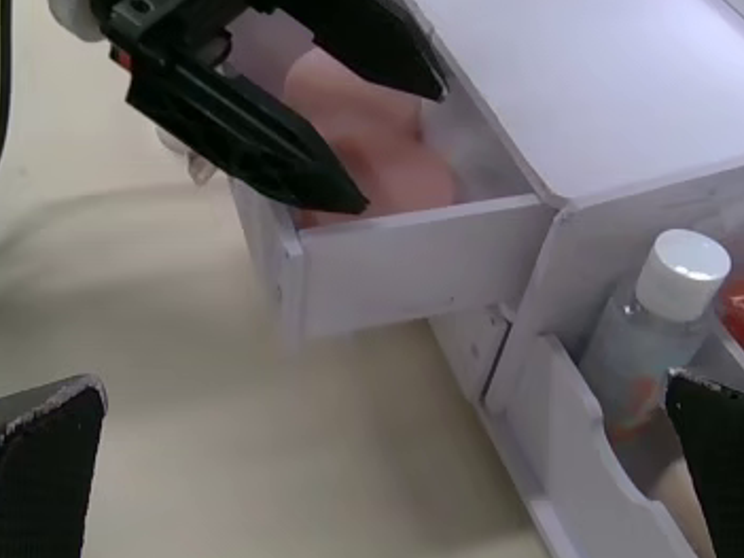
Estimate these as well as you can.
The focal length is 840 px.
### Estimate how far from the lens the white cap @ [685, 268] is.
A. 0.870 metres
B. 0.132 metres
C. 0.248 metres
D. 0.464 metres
C.

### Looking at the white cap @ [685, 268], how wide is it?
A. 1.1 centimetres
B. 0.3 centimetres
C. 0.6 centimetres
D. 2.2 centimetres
D.

